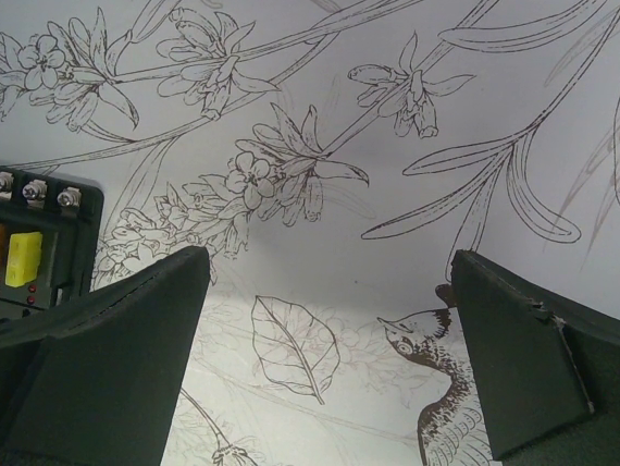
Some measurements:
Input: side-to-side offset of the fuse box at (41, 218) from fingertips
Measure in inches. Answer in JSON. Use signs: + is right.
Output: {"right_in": -4.4}
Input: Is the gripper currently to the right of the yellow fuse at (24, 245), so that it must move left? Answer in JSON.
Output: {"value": true}
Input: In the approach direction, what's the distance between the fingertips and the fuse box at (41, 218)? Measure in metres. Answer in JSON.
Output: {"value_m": 0.022}
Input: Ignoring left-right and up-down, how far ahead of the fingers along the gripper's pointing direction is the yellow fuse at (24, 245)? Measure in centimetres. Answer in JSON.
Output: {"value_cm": 0.8}
